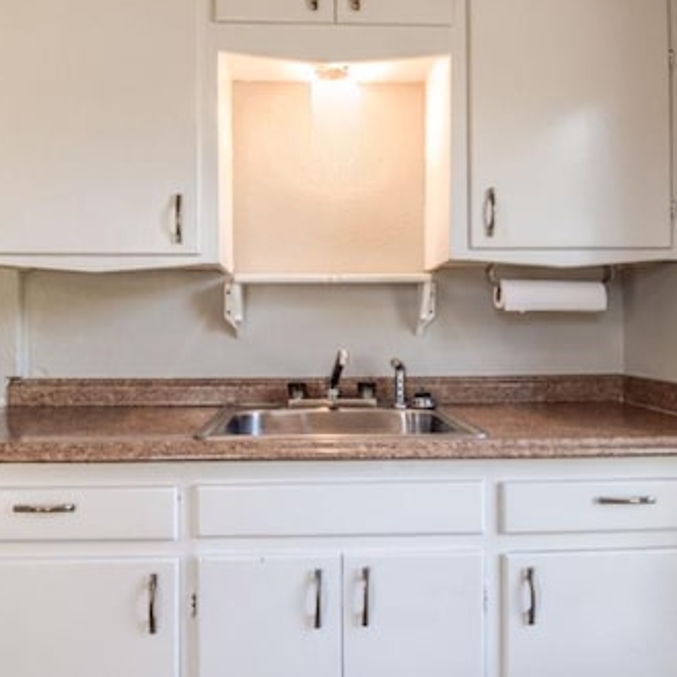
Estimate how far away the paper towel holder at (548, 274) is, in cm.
178.8
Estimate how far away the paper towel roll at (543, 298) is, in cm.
166.7
